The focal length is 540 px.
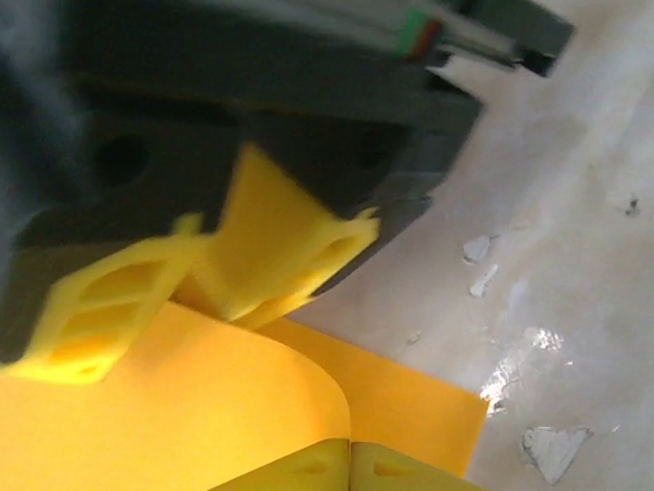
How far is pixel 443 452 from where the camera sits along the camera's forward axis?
13.6 centimetres

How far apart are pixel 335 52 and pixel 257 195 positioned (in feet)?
0.157

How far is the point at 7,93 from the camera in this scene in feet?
0.207

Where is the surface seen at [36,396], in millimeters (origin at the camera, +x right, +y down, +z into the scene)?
(-88, 46, 162)

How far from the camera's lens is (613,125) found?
0.155 metres

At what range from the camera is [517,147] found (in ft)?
0.530

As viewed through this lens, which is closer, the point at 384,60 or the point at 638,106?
the point at 384,60

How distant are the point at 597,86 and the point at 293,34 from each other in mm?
138

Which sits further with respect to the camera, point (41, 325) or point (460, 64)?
point (460, 64)

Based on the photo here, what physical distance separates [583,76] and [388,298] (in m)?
0.091

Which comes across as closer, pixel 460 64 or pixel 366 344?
pixel 366 344

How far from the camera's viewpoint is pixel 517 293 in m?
0.145

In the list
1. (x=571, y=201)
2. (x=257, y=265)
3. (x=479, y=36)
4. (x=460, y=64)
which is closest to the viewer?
(x=479, y=36)

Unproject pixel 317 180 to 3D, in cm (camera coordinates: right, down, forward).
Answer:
(-0.2, -1.1, 9.4)

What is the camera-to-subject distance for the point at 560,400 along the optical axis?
0.434 ft

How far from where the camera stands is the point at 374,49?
0.067 m

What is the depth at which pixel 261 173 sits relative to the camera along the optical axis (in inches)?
4.11

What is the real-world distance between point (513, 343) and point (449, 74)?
0.091 meters

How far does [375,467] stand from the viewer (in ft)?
0.261

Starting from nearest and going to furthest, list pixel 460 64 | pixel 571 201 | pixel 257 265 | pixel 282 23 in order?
pixel 282 23 < pixel 257 265 < pixel 571 201 < pixel 460 64

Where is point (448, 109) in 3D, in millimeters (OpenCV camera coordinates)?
(19, -21, 84)

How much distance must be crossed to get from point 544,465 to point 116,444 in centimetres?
11.3

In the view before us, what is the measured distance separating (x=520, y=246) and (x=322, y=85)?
105 mm
